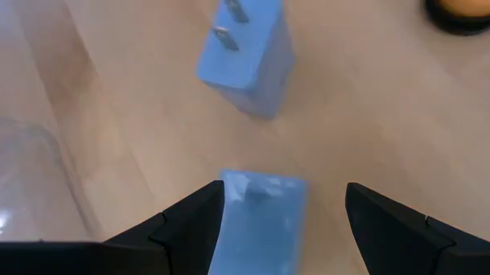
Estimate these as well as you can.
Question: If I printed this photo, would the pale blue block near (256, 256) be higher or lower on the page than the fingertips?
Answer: In the photo, the pale blue block near (256, 256) appears lower than the fingertips.

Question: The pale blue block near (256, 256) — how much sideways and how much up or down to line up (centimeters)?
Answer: 1.2 cm left and 3.5 cm down, roughly.

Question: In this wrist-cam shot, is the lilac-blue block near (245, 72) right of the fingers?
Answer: No.

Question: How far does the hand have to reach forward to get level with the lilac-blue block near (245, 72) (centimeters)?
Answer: About 1.6 cm along the axis.

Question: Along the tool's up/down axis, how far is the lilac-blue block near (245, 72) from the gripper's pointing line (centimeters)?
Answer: Approximately 4.8 cm up.

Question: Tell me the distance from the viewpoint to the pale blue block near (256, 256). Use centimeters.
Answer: The depth is 12.3 cm.

